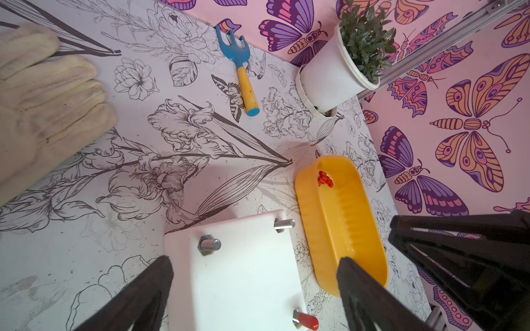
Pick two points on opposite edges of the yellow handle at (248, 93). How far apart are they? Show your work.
True span ≈ 10.6 cm
Edges: (241, 66), (254, 115)
Span in the image = √((254 - 241)² + (115 - 66)²) = 51 px
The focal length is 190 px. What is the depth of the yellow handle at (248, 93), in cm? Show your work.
Depth = focal length · true span / span in the image = 190 · 10.6 / 51 = 39.5 cm
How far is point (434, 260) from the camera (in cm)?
15.9
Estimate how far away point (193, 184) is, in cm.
26.9
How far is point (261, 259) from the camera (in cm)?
17.3
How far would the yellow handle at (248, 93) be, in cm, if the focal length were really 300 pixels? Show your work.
Depth = focal length · true span / span in the image = 300 · 10.6 / 51 = 62.4 cm
